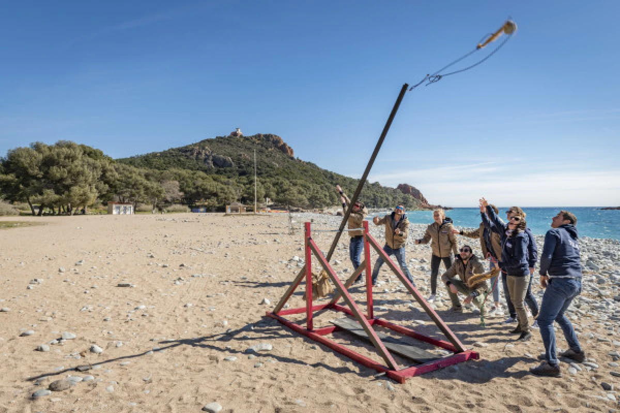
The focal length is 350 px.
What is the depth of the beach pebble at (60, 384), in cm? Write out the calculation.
Endpoints: (48, 386), (70, 384)
Actual size: about 28.1 cm
Size in the image = sqrt((70 - 48)^2 + (386 - 384)^2) = 22 px
Depth = focal length * actual size / size in the image = 350 * 28.1 / 22 = 447.0 cm
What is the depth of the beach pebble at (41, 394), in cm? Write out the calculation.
Endpoints: (31, 396), (51, 391)
Actual size: about 24.7 cm
Size in the image = sqrt((51 - 31)^2 + (396 - 391)^2) = 21 px
Depth = focal length * actual size / size in the image = 350 * 24.7 / 21 = 411.7 cm
